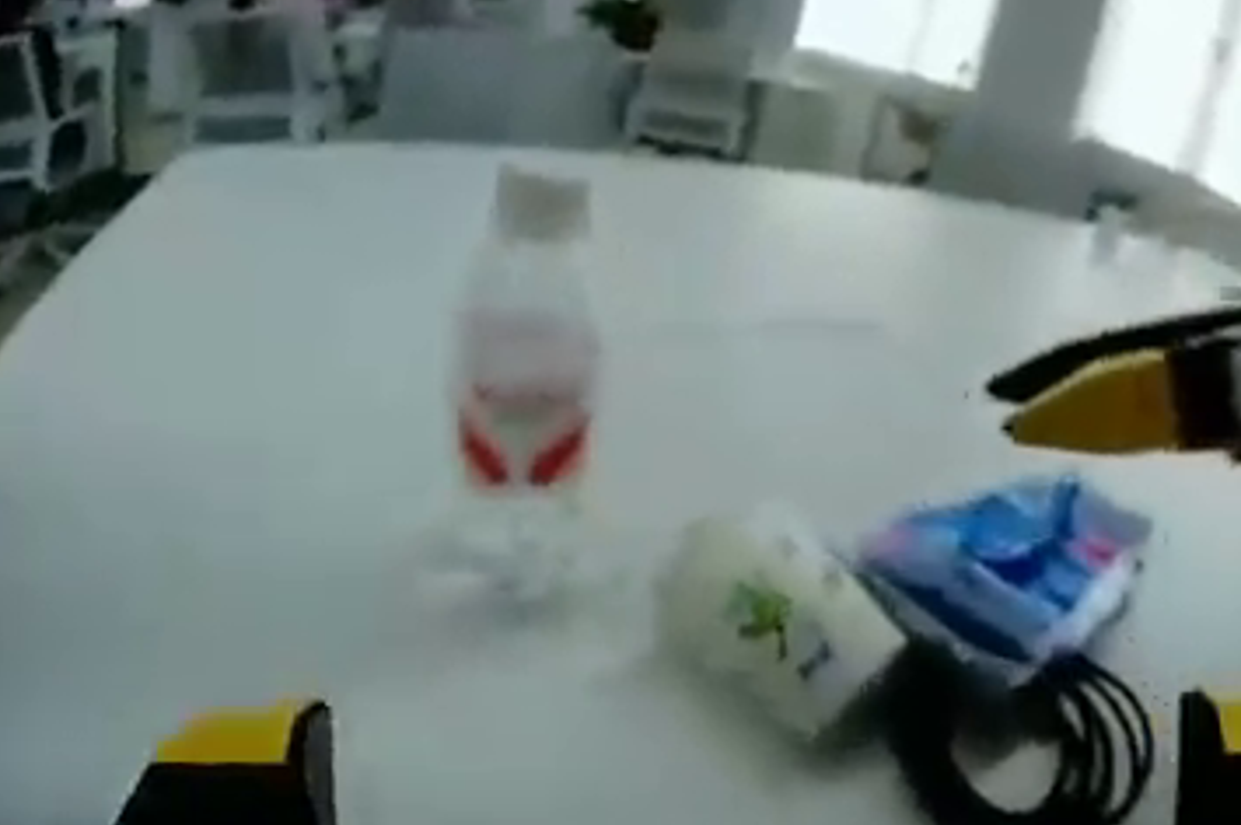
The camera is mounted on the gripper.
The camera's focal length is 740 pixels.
**To put the blue packet where the bottle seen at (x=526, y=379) is, should it go right or left in the photo?**
Left.

**Is the 25 millimetres opening of the gripper too small for the bottle?**
Yes.

**Against the bottle, is the blue packet down or up in the picture?**
Down.

